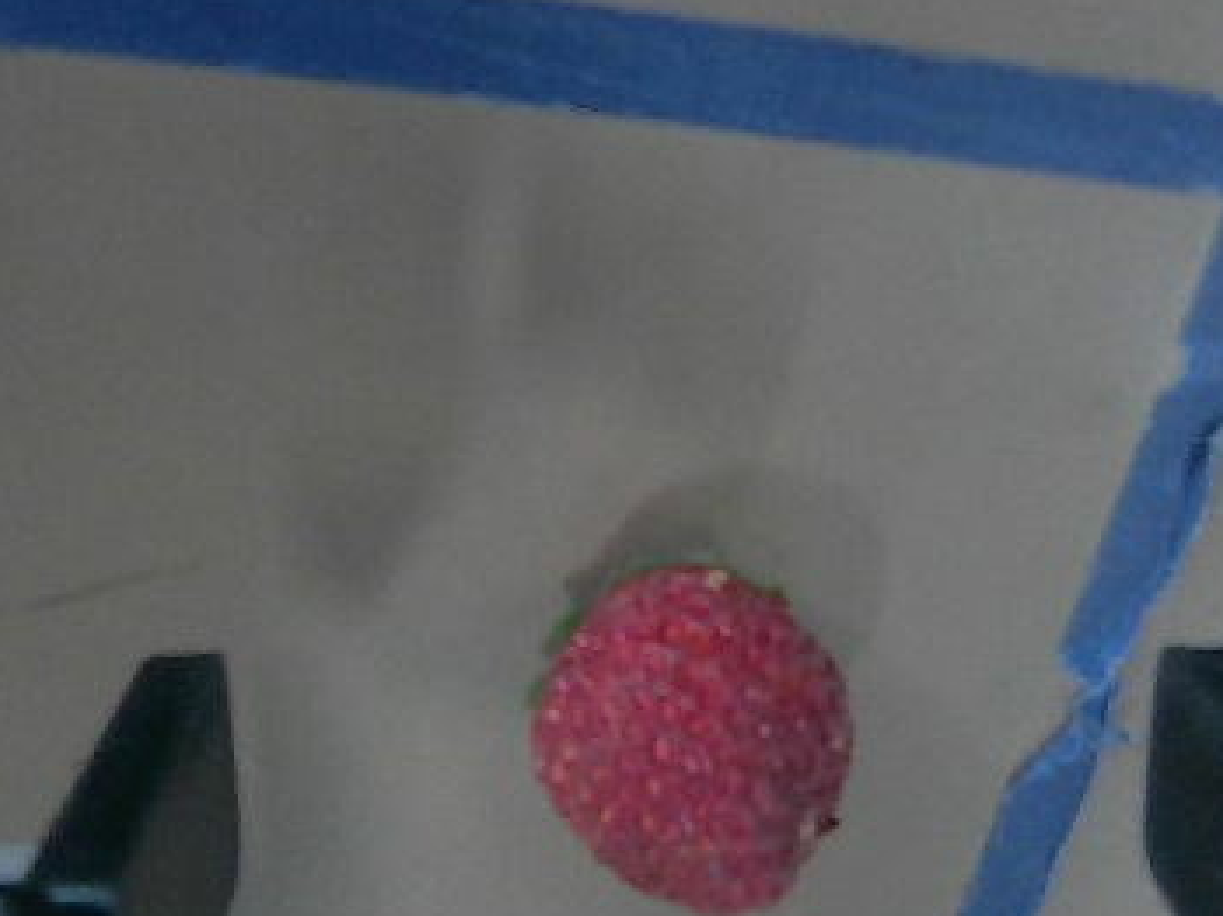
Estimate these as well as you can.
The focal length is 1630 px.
Query: The berry: how wide? Measure in cm. Return JSON.
Result: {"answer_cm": 3.0}
